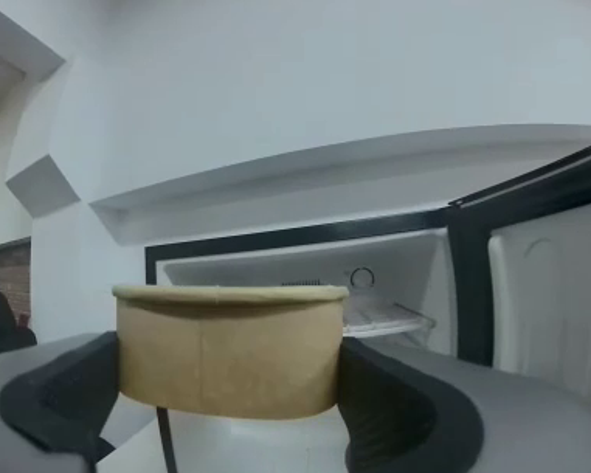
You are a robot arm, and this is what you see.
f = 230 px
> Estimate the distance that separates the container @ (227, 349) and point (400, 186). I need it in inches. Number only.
30.0
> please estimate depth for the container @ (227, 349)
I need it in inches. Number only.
2.5
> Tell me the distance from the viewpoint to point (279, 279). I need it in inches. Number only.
18.7
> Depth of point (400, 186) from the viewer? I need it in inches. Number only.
28.2
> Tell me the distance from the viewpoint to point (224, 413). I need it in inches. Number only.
2.4
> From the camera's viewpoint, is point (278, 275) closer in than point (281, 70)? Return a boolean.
true
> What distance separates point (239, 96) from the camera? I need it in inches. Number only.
24.4
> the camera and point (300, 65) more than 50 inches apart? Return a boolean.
false
